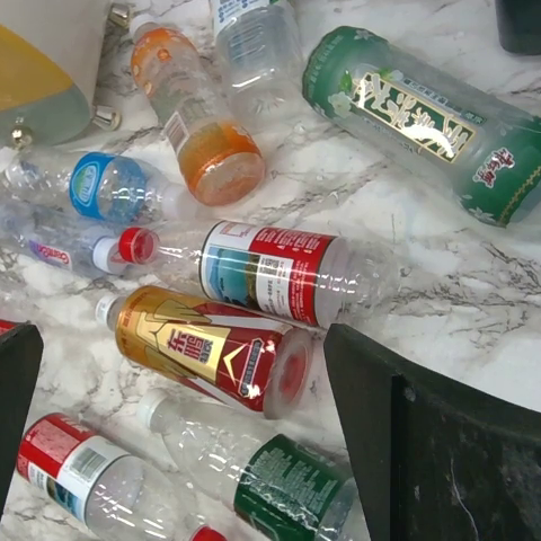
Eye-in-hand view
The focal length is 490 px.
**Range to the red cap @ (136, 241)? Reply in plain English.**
The z-distance from the camera to the red cap @ (136, 241) is 42.1 cm.

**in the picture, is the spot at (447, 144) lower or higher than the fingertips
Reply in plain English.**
The spot at (447, 144) is higher in the picture.

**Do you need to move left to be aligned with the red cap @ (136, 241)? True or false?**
True.

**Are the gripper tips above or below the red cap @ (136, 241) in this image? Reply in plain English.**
The gripper tips appear below the red cap @ (136, 241) in the image.

